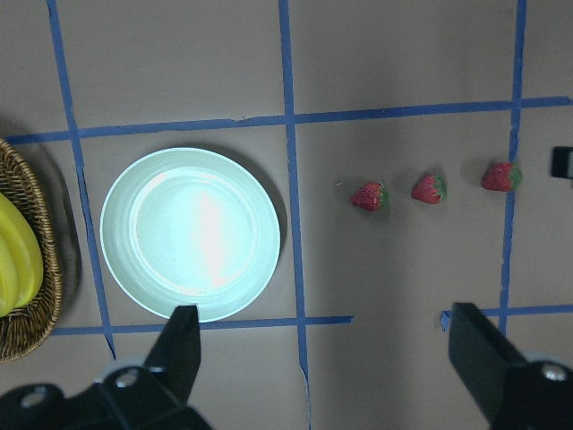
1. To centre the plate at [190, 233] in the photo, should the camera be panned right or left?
Left.
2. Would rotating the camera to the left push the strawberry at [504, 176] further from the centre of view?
Yes.
